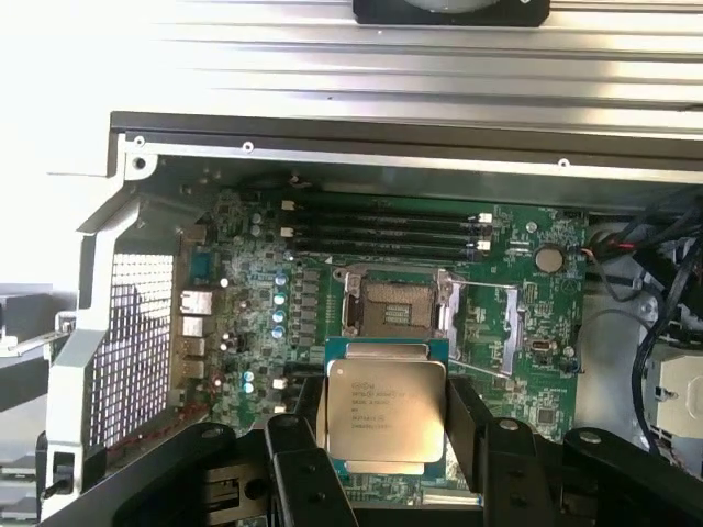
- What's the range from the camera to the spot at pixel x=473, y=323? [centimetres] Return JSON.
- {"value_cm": 33.9}
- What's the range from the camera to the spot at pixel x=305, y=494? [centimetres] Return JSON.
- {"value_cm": 7.7}
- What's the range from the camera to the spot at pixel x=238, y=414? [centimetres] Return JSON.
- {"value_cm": 34.9}
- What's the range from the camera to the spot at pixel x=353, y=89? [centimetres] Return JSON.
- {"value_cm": 36.1}
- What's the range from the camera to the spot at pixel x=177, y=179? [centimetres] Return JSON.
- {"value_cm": 24.3}
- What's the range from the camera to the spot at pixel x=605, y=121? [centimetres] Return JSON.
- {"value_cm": 34.8}
